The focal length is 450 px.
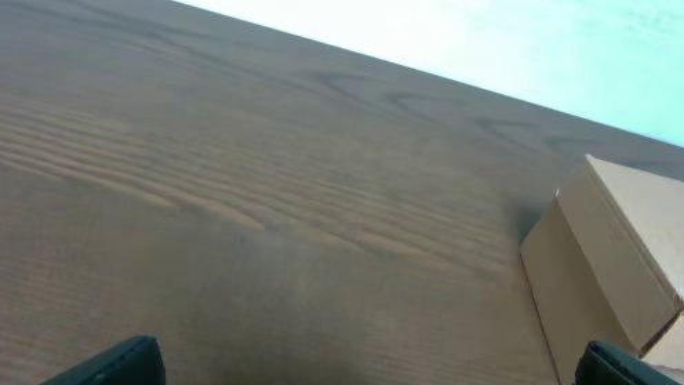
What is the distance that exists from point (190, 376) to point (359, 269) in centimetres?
12.7

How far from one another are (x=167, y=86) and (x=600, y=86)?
21.39 inches

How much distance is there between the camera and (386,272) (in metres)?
0.316

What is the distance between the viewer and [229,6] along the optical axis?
57.7 cm

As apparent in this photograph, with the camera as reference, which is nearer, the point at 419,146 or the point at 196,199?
the point at 196,199

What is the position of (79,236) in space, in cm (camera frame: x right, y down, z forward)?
(-16.1, 2.7, 28.2)

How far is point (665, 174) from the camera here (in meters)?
0.545

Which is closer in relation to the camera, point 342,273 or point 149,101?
point 342,273

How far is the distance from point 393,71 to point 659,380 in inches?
21.24

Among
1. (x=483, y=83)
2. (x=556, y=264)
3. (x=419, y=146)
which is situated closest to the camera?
(x=556, y=264)

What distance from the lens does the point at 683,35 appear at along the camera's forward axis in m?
0.542

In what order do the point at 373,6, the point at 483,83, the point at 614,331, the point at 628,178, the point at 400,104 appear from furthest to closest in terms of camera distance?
the point at 483,83
the point at 373,6
the point at 400,104
the point at 628,178
the point at 614,331

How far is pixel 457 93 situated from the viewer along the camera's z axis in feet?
1.889

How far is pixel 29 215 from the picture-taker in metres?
0.285

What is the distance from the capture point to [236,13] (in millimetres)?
582

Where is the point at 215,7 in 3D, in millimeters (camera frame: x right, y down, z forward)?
(-158, -233, 580)

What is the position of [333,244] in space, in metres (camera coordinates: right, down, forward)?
(-0.006, 0.038, 0.324)

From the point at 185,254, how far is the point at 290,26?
39.1cm

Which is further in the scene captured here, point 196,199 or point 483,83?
point 483,83

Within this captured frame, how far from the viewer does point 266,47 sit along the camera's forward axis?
539mm

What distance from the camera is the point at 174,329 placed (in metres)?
0.250

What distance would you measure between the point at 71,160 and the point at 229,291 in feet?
0.522

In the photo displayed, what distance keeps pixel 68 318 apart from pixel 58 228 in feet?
0.222
